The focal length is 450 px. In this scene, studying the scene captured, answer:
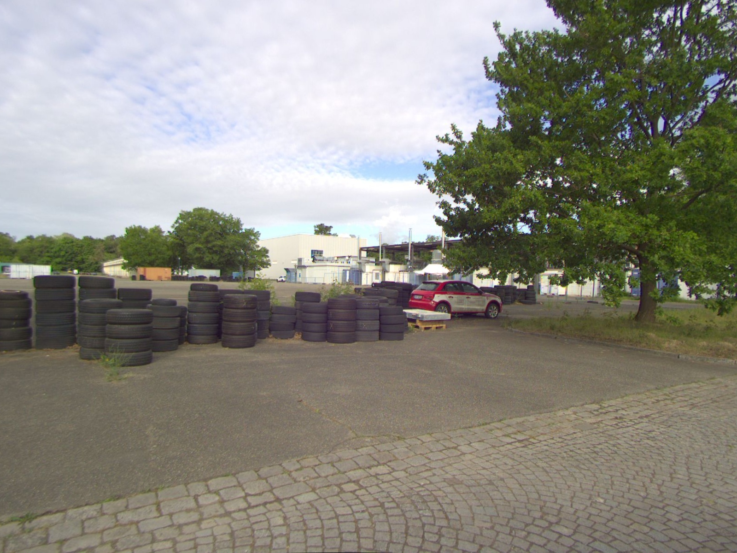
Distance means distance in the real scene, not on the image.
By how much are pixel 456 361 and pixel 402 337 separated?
3673 mm

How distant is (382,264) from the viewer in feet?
262

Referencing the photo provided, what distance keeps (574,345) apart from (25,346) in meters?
11.7

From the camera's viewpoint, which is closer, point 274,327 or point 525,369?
point 525,369

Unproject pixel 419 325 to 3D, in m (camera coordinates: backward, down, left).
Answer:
(-13.85, 1.44, -1.53)

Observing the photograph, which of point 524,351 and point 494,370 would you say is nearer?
point 494,370

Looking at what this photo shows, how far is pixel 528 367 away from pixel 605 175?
536 cm

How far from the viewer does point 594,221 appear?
9.34 m

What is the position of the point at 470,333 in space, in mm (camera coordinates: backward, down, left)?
(-12768, 1542, -2807)

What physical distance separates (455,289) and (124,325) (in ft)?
42.6

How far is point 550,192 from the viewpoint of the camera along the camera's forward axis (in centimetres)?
1300

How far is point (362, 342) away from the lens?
411 inches

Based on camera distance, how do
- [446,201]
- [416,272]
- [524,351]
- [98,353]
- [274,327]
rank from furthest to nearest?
[416,272]
[446,201]
[274,327]
[524,351]
[98,353]

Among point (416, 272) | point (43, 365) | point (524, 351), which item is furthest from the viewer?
point (416, 272)

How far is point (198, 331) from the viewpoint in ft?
30.0

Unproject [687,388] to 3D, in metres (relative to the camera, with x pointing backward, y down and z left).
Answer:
(-7.20, 1.65, -4.86)

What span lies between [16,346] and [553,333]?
490 inches

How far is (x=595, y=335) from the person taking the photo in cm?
1221

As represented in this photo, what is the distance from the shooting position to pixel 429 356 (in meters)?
8.89

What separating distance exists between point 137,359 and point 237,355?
5.57 ft

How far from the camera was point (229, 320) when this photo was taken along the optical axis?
8.96 m

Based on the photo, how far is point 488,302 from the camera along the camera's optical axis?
60.1 ft

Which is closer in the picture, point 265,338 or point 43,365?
point 43,365
